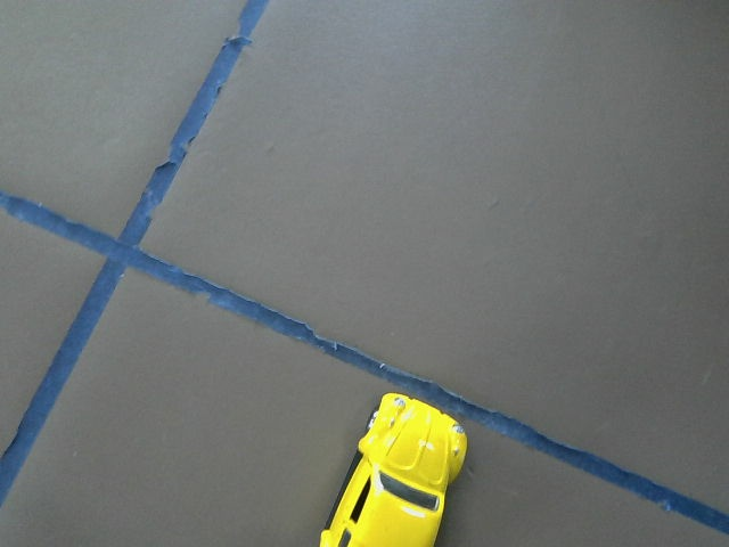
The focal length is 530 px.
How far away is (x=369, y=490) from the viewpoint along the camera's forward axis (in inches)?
9.04

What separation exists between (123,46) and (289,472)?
233 mm

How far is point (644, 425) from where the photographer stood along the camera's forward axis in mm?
286

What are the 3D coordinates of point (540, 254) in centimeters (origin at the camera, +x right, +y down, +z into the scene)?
(9.7, -1.2, 29.3)

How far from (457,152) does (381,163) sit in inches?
1.74

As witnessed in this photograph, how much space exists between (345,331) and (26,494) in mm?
162

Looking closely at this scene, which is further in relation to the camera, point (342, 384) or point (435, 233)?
point (435, 233)

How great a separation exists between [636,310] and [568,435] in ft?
0.265

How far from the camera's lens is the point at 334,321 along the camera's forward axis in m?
0.270

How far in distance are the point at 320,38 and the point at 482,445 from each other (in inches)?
9.26

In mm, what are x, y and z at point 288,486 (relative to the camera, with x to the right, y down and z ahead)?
(-37, 100, 254)

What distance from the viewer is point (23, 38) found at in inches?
10.53

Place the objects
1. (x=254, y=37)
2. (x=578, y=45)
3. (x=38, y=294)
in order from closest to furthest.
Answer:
1. (x=38, y=294)
2. (x=254, y=37)
3. (x=578, y=45)

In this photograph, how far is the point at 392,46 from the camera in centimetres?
30.0

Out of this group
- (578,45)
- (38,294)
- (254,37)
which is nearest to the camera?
(38,294)

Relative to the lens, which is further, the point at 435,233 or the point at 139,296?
the point at 435,233

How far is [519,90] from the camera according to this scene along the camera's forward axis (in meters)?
0.308

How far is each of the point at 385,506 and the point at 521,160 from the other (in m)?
0.197

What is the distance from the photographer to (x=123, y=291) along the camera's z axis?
0.841 feet

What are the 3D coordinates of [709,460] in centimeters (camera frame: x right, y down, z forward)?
(18.9, 10.1, 28.9)

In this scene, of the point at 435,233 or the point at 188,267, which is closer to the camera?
the point at 188,267

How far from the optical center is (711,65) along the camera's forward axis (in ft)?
1.088

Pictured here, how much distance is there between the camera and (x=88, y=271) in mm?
255
